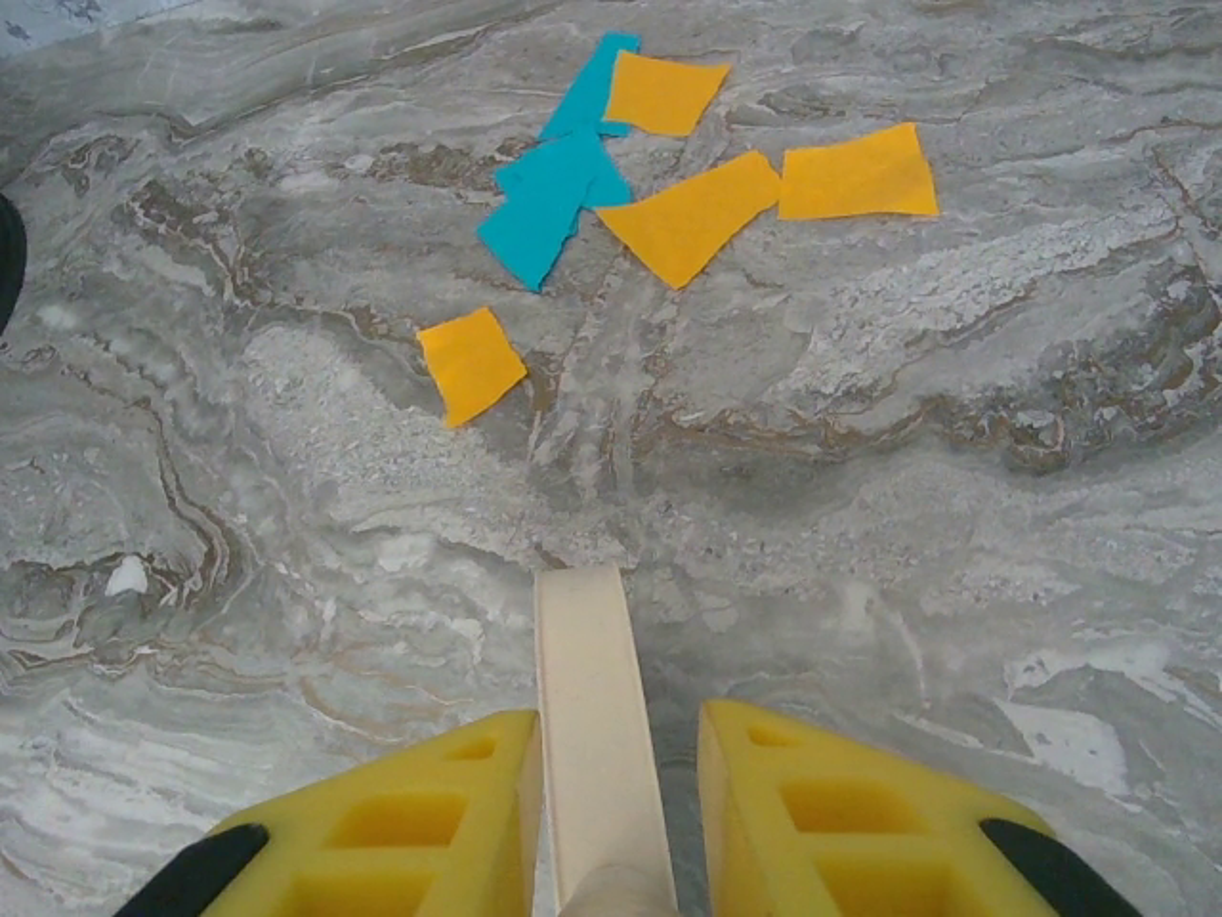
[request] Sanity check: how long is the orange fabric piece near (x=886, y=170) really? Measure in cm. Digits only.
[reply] 5.9
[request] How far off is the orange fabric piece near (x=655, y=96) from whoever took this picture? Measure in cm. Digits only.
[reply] 36.1
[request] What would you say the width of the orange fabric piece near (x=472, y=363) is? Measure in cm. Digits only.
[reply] 3.6
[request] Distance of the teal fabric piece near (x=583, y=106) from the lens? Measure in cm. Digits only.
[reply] 37.1
